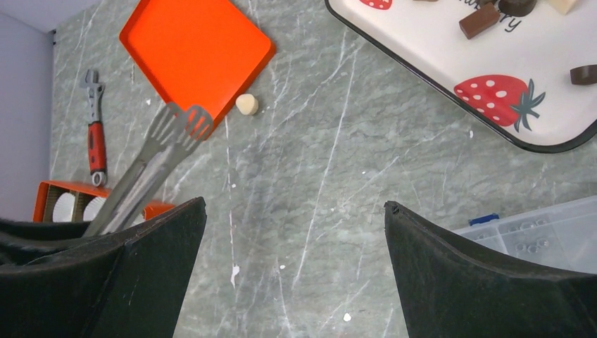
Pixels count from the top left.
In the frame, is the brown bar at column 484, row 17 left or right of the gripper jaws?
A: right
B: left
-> A: right
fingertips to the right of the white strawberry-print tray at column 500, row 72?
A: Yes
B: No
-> B: No
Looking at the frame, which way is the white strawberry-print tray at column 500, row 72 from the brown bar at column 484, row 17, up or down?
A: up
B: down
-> B: down
